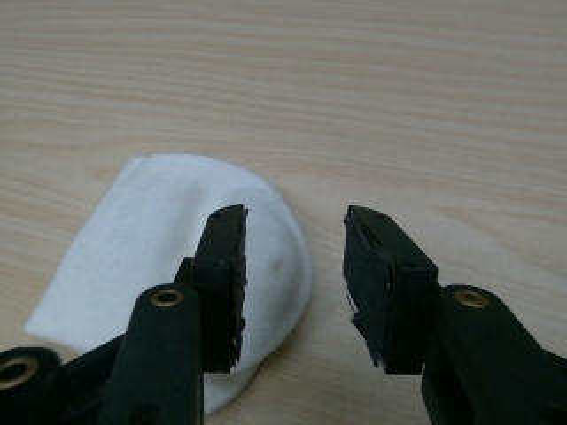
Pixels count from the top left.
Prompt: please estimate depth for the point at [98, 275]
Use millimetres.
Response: 136mm.

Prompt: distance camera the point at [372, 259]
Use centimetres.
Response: 8.2cm.

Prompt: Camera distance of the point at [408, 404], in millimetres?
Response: 126mm.

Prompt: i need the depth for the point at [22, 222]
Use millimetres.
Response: 171mm.

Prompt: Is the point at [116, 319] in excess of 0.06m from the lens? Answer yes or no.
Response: Yes.

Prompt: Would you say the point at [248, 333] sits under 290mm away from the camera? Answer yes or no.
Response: Yes.

